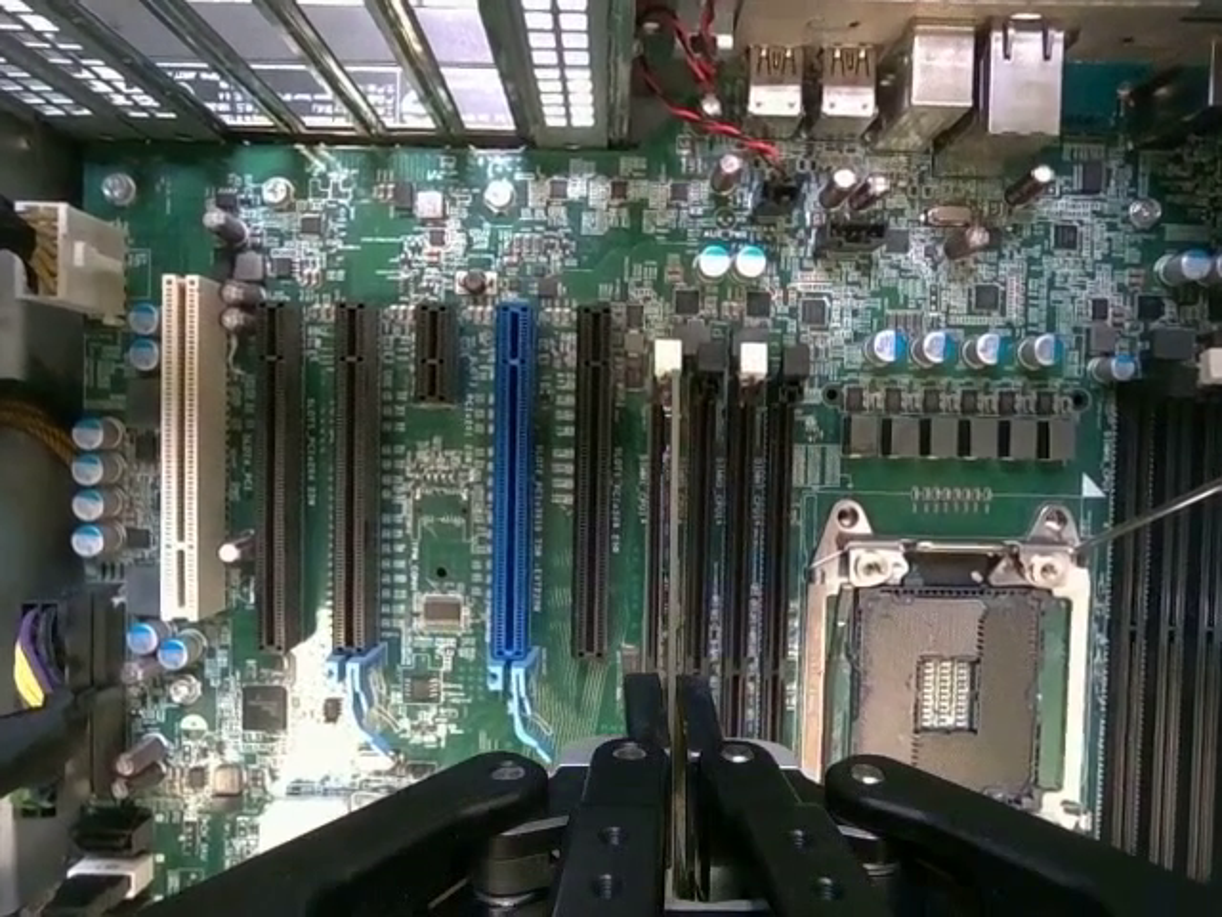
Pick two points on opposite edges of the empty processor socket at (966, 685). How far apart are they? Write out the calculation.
Actual size ≈ 4.8 cm
Edge pixels: (856, 673), (1035, 693)
Size in the image = √((1035 − 856)² + (693 − 673)²) = 180 px
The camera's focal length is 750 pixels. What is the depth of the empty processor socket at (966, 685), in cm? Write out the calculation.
Distance = focal length × actual size / size in the image = 750 × 4.8 / 180 = 20.0 cm
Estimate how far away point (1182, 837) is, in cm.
20.1
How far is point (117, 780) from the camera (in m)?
0.19
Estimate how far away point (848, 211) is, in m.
0.20
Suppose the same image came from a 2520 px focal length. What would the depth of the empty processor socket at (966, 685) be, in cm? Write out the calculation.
Distance = focal length × actual size / size in the image = 2520 × 4.8 / 180 = 67.2 cm
